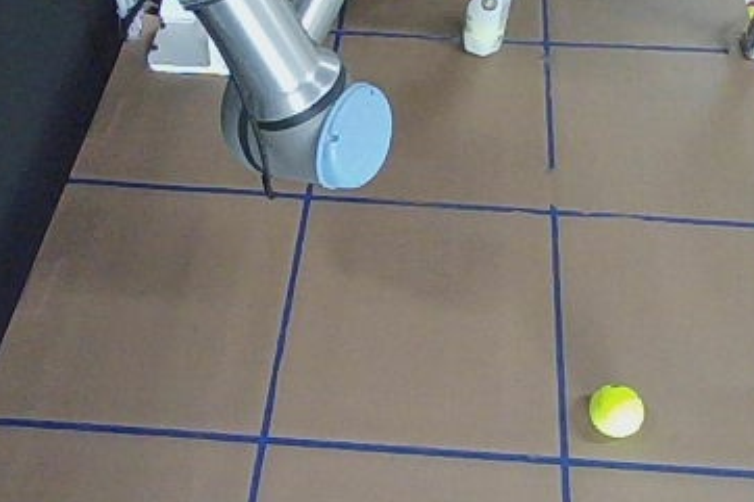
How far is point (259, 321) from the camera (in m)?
1.124
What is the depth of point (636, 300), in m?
1.146
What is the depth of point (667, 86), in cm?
140.2
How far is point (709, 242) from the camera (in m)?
1.207
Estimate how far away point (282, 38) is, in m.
0.756
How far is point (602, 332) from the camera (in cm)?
111.5
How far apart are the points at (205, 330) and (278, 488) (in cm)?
26.1
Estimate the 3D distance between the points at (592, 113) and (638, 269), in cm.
32.8
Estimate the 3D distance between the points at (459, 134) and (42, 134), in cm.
73.7
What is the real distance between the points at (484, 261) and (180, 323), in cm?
46.2
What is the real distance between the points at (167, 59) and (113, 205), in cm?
32.4
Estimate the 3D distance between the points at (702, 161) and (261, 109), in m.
0.817
